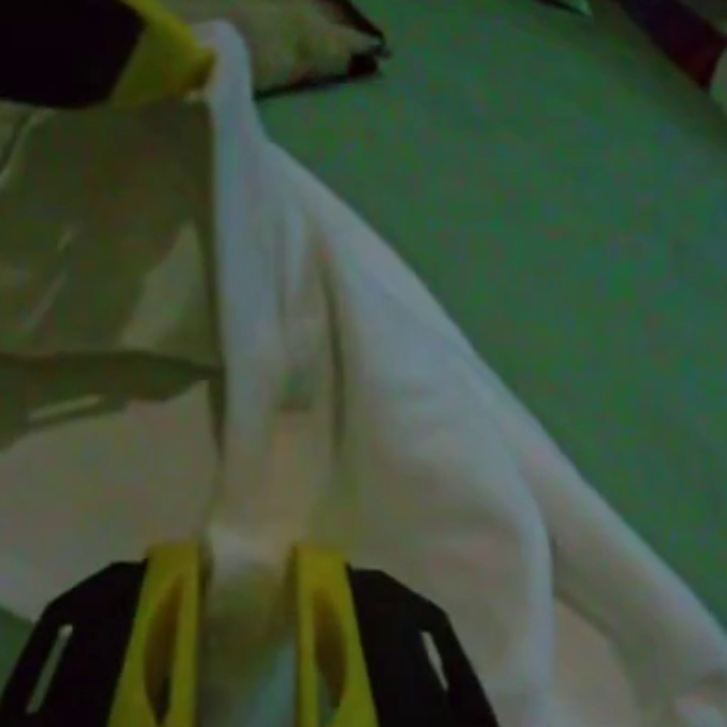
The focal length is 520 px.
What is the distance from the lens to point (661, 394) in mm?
424

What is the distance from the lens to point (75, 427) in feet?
0.861

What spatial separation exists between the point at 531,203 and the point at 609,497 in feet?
0.928

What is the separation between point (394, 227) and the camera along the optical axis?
0.426m

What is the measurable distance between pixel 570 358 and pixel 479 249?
11.2 cm

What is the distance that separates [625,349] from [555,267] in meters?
0.089

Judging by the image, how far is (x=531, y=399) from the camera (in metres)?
0.375

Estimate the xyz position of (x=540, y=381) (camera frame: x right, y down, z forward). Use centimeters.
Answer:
(13.0, 0.7, 38.7)

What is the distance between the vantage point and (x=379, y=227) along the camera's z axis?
42.1 cm

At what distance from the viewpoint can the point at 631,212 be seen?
0.562 meters

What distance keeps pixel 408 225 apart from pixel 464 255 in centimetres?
4.8

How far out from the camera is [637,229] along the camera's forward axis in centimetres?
54.7

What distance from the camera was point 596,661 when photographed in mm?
282

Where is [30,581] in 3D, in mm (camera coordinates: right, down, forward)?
(-172, 101, 214)

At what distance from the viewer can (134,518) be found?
244mm

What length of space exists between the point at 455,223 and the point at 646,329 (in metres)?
0.189

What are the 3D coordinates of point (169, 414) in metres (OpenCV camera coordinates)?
(-0.106, 0.024, 0.278)

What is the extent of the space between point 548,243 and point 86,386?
395 mm
